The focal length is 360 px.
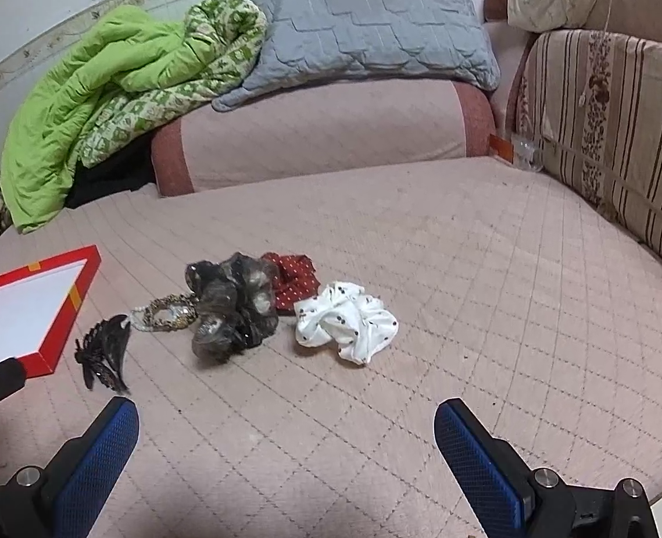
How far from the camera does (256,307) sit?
315 mm

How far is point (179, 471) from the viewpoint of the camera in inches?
8.24

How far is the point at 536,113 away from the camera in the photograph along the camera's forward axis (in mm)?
639

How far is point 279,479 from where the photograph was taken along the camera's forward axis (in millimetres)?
208

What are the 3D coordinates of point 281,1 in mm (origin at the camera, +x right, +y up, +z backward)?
(-92, 635, -665)

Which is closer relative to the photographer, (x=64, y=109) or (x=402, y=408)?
(x=402, y=408)

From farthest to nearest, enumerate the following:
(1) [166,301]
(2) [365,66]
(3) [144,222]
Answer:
1. (2) [365,66]
2. (3) [144,222]
3. (1) [166,301]

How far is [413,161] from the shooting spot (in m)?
0.767

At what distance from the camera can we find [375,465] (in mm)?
214

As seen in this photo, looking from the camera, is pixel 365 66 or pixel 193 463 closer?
pixel 193 463

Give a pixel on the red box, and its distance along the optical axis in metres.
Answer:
(58, 338), 0.324 metres

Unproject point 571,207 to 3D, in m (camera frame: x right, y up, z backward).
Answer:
(0.426, 0.115, -0.519)

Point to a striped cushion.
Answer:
(643, 128)

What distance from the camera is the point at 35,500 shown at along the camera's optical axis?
43 millimetres

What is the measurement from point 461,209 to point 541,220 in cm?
13.3

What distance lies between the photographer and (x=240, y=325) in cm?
30.3

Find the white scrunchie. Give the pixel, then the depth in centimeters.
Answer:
(346, 323), 27.6 centimeters

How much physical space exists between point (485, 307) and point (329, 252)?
20.6 cm

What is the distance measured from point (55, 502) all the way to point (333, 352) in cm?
26.9

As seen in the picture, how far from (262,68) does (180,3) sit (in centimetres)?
44.1

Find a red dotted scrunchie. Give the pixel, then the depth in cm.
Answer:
[291, 277], 37.2 cm
